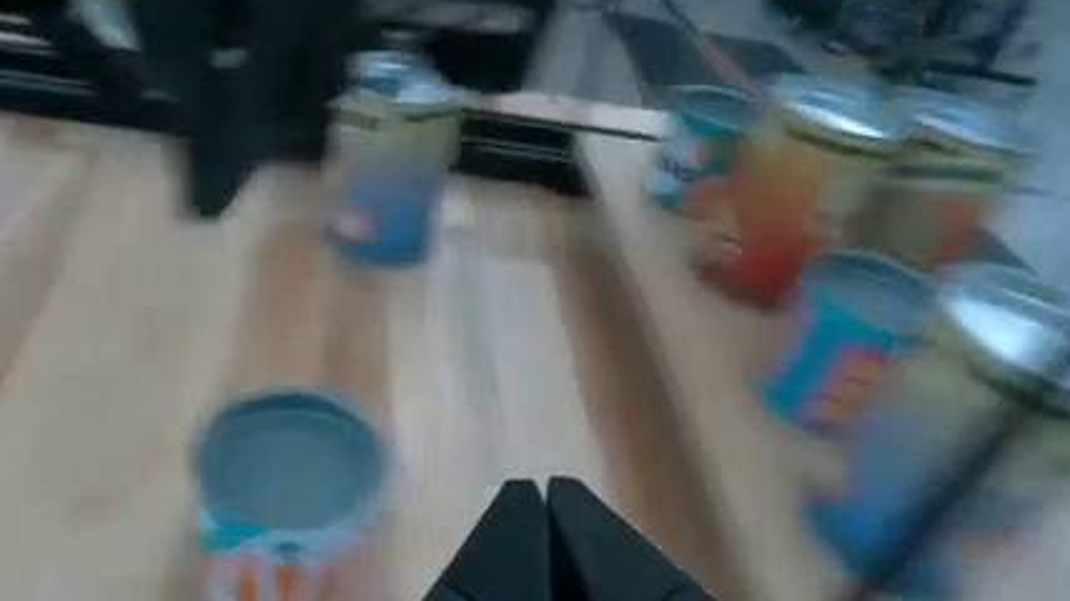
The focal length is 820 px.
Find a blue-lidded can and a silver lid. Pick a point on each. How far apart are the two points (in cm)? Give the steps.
Blue-lidded can: at (399, 108), depth ≈ 41.3 cm
Silver lid: at (845, 108), depth ≈ 37.5 cm
Offset across the image ≈ 21.0 cm
Depth offset = 41.3 - 37.5 = 3.8 cm
Straight-line distance = √(offset across the image² + depth offset²) = √(21.0² + 3.8²) = 21.3 cm
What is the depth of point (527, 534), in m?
0.086
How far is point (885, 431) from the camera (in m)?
0.270
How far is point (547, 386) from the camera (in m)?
0.414
